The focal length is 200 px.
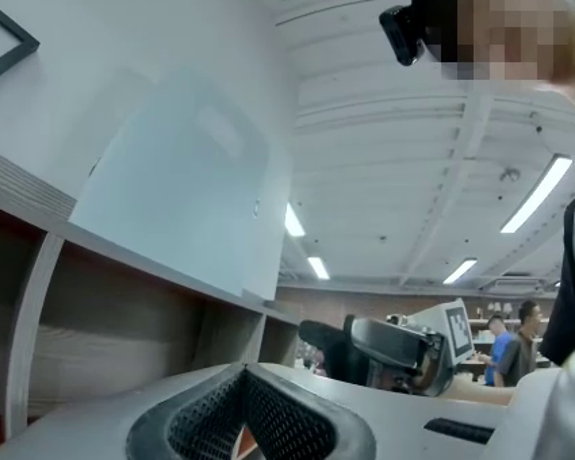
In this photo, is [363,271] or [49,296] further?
[363,271]

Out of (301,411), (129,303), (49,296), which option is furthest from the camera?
(129,303)

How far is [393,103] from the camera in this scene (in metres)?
1.512

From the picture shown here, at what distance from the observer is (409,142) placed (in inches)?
70.64

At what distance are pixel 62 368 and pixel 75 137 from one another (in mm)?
290

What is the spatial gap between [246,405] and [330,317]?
5.016 meters

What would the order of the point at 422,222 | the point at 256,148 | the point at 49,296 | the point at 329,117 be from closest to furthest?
the point at 49,296 < the point at 256,148 < the point at 329,117 < the point at 422,222

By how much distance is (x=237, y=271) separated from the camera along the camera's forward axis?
0.989ft

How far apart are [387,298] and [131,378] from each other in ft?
17.336

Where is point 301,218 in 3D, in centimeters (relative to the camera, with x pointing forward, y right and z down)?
(307.5, 20.0, -17.0)

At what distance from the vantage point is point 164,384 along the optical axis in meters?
0.061

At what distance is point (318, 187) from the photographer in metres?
2.471

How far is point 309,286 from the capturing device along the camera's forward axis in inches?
190.67

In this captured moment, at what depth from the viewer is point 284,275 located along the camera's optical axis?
466.0 centimetres

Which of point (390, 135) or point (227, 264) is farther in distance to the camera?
point (390, 135)

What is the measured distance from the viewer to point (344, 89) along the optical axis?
1476mm

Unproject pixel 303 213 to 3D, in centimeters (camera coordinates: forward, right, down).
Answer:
(295.0, 23.0, -23.9)

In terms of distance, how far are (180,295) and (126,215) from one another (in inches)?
7.94

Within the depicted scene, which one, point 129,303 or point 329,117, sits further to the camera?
point 329,117

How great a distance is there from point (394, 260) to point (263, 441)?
435.6cm

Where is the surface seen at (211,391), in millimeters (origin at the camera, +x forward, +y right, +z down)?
(65, -29, 67)

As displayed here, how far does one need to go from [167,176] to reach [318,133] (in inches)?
73.43

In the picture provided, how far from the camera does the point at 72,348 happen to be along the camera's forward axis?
0.130m
